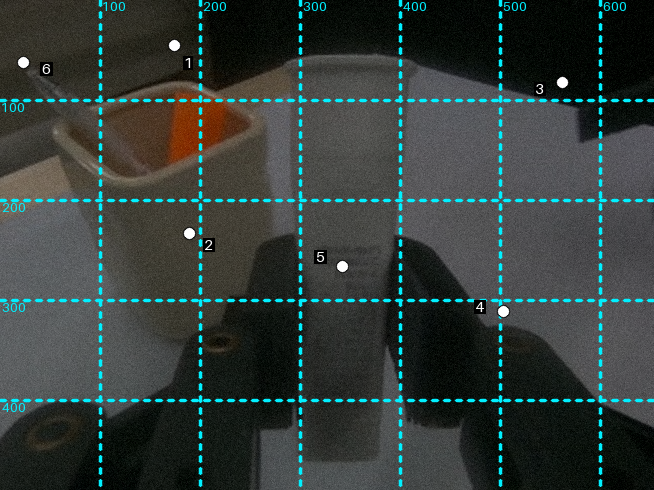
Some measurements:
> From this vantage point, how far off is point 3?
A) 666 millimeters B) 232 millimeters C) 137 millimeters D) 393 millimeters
A)
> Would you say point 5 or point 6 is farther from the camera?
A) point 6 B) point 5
A)
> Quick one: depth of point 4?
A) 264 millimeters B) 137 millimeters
A)
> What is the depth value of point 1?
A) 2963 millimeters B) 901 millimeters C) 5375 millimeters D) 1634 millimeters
D)
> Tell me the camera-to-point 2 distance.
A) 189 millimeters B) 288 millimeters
A)
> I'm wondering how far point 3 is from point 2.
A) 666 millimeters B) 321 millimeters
A)
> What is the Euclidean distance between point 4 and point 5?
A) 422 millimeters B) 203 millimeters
B)
